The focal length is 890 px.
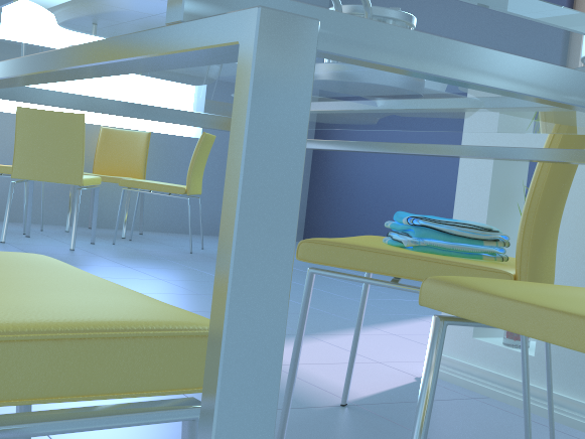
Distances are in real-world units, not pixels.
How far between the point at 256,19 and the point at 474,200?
1.99 meters

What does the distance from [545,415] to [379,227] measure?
4.28 m

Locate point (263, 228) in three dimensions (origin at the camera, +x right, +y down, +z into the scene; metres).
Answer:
(-0.01, 0.00, 0.39)

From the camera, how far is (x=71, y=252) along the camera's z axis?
14.9 feet

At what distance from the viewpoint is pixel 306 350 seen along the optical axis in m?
2.56

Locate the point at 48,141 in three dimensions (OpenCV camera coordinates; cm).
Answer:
(-124, -40, 461)

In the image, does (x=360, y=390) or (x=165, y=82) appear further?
(x=360, y=390)

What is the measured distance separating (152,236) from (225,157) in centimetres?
95

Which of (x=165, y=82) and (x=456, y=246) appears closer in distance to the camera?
(x=165, y=82)

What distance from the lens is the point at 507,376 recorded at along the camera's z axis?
217cm

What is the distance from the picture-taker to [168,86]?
1.10 meters

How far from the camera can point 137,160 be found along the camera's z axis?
6.04 m

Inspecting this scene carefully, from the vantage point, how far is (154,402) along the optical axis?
58 centimetres

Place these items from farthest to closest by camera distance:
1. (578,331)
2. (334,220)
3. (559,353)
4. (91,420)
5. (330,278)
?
1. (334,220)
2. (330,278)
3. (559,353)
4. (578,331)
5. (91,420)

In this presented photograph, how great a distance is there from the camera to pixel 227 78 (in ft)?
3.05

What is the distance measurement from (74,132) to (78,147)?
0.08 m

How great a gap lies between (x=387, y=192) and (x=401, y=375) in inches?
156

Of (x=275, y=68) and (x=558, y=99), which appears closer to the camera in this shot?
(x=275, y=68)

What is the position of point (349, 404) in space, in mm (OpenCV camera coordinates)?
(128, 411, 1983)

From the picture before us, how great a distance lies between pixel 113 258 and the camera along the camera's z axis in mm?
4456

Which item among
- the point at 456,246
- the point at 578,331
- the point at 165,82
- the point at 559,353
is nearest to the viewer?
the point at 578,331

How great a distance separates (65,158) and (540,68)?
4255 mm

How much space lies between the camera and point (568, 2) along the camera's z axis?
4973 mm
